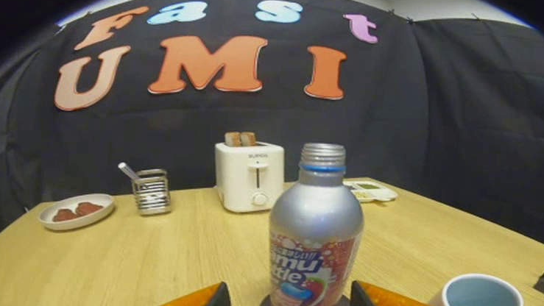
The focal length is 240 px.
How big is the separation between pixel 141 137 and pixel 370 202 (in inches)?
23.43

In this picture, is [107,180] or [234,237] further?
[107,180]

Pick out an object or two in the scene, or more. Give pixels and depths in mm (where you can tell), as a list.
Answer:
- white toaster (249,176): 414 mm
- white cup (483,298)
- wire holder (151,190)
- small white tray (371,190): 539 mm
- silver bottle (315,246): 128 mm
- wooden table (137,261): 241 mm

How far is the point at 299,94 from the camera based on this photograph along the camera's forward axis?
654mm

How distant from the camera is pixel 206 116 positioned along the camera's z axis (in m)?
0.613

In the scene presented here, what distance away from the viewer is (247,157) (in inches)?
16.07

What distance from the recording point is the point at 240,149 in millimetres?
413

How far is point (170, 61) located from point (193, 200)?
0.422 m

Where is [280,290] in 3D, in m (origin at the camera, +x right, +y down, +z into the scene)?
(0.006, 0.111, 0.144)

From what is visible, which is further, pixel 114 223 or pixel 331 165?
pixel 114 223

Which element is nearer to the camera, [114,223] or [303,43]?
[114,223]

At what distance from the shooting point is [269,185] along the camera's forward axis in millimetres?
424

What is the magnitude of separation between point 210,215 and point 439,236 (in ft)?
1.332

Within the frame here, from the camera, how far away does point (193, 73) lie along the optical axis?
1.899 feet

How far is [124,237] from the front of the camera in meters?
0.304

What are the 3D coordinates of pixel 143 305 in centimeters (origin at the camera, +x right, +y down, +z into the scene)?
(-12.9, 15.7, 16.1)

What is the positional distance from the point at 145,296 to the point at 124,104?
56.4cm

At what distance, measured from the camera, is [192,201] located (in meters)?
0.484
